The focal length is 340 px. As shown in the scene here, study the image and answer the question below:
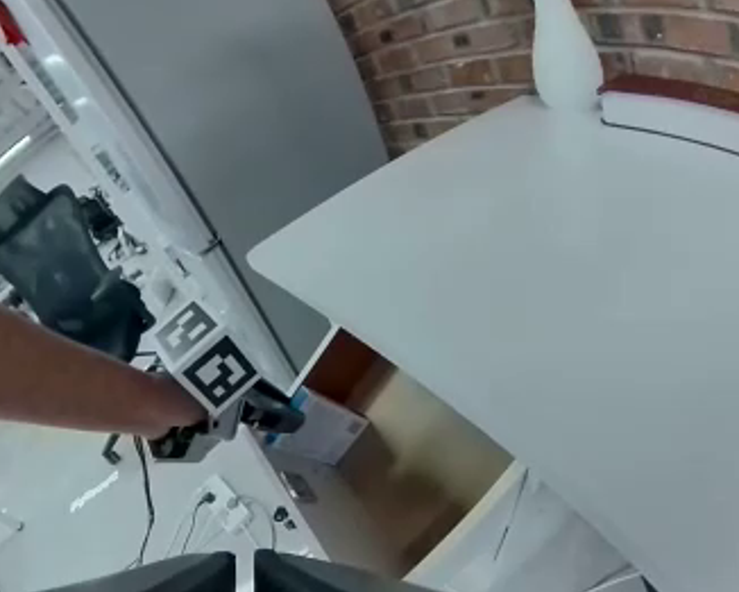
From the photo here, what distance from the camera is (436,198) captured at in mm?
410

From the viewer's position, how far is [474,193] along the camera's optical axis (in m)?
0.395

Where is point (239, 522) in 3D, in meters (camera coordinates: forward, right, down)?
(0.859, -0.364, 0.697)

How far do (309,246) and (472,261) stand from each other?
0.600ft

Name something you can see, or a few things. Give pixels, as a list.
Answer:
- white vase (558, 23)

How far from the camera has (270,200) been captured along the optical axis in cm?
79.2

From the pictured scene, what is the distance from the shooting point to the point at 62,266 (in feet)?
3.592

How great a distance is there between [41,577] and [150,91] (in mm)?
1858

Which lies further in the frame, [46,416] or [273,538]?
[273,538]

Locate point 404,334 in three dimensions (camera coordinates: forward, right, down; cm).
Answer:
(25.7, 2.5, 2.7)

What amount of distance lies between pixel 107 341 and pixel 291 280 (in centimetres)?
114.8

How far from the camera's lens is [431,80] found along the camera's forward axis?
815 mm

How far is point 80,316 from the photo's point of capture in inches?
46.06

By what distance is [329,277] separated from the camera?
0.341 meters

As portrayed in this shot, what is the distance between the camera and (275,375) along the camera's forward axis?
0.939 metres

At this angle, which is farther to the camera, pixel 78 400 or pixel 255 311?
pixel 255 311

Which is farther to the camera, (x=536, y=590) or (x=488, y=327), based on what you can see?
(x=536, y=590)

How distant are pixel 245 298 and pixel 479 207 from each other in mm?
606
